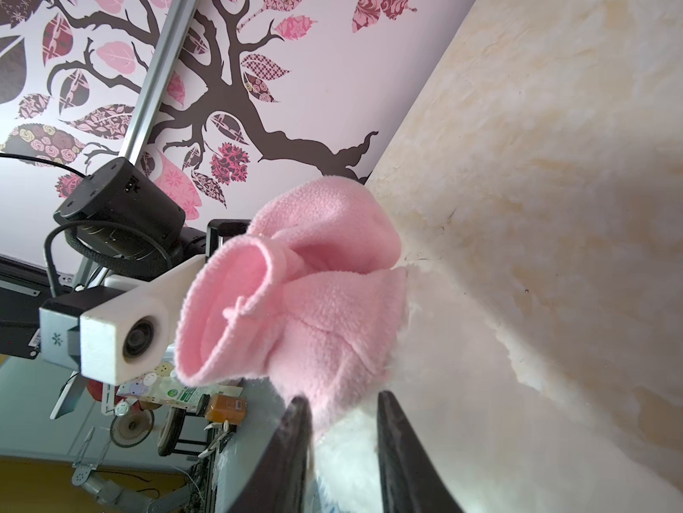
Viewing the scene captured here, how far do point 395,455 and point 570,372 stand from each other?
233 mm

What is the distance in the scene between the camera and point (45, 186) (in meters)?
0.549

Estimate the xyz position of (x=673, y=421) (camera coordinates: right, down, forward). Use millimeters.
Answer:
(202, 93, 180)

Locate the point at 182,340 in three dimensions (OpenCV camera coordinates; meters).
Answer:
(-0.065, 0.032, 0.120)

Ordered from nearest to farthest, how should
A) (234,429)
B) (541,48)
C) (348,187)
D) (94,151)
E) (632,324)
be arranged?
(348,187) → (632,324) → (541,48) → (94,151) → (234,429)

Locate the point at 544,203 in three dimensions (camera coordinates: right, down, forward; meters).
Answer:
(0.207, -0.052, 0.292)

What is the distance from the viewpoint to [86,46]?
47.7 centimetres

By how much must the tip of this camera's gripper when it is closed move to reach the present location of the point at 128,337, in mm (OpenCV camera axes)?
(-99, -11, 41)

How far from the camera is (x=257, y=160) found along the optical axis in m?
0.632

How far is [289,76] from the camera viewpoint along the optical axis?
1.899 ft

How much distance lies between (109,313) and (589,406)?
0.306 meters

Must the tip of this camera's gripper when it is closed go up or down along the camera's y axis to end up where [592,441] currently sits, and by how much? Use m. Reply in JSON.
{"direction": "down", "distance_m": 0.073}

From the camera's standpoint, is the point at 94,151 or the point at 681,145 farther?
the point at 94,151

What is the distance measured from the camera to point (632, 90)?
259mm

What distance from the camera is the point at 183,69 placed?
0.528 metres

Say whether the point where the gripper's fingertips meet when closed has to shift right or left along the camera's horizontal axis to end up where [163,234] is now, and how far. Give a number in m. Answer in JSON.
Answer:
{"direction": "left", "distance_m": 0.148}

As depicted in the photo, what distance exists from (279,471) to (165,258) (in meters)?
0.216

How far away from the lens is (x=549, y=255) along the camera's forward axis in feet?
0.885

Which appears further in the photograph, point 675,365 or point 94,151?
point 94,151

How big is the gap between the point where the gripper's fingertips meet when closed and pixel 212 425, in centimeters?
85.7

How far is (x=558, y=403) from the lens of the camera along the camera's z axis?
0.228 m

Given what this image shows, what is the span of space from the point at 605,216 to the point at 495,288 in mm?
108

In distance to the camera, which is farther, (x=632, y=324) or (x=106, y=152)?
(x=106, y=152)

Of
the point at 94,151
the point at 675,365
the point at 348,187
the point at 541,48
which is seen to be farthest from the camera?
the point at 94,151

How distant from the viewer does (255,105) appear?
585 mm

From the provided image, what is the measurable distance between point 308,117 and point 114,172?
0.477 meters

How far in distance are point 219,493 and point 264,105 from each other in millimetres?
798
